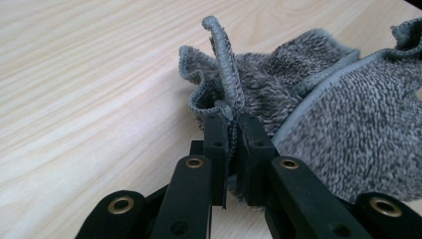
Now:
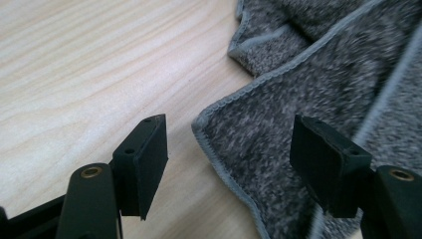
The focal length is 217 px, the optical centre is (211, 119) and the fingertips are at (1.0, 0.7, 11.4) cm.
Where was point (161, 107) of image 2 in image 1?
[118, 175]
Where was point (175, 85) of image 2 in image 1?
[135, 149]
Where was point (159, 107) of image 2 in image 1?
[116, 176]
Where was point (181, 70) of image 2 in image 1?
[142, 131]
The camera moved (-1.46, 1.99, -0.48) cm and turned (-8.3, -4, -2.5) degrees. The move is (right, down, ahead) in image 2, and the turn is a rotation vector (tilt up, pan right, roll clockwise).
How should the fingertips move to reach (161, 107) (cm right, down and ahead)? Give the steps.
Match in image 1: (118, 175)
Lens distortion: small
With the camera's turn undone = (118, 175) rotated by (8.3, 4, 2.5) degrees = (136, 138)
Disparity in y = 138 - 107 = 31 px
Pixels from centre = 138 - 119 = 19 px
Depth = (focal length * move down - pixels from centre * move ahead) / disparity = (217 * 1.99 - 19 * (-0.48)) / 31 = (431.83 - (-9.12)) / 31 = 440.95 / 31 = 14.2 cm
Right of the camera = (x - centre x) * depth / focal length = (161 - 211) * 14.2 / 217 = -3.3 cm
Down from the camera = (y - centre y) * depth / focal length = (107 - 119) * 14.2 / 217 = -0.8 cm
Offset = (right, down, depth) - fingertips = (-3.3, -0.8, 14.2) - (1.0, 0.7, 11.4) = (-4.3, -1.5, 2.8) cm
Between the fingers? no
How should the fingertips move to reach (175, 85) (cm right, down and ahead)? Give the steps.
Match in image 1: (135, 149)
Lens distortion: small
With the camera's turn undone = (135, 149) rotated by (8.3, 4, 2.5) degrees = (152, 114)
Disparity in y = 114 - 85 = 29 px
Pixels from centre = 114 - 119 = -5 px
Depth = (focal length * move down - pixels from centre * move ahead) / disparity = (217 * 1.99 - (-5) * (-0.48)) / 29 = (431.83 - 2.4) / 29 = 429.43 / 29 = 14.8 cm
Right of the camera = (x - centre x) * depth / focal length = (175 - 211) * 14.8 / 217 = -2.5 cm
Down from the camera = (y - centre y) * depth / focal length = (85 - 119) * 14.8 / 217 = -2.3 cm
Offset = (right, down, depth) - fingertips = (-2.5, -2.3, 14.8) - (1.0, 0.7, 11.4) = (-3.5, -3.0, 3.4) cm
Between the fingers? no
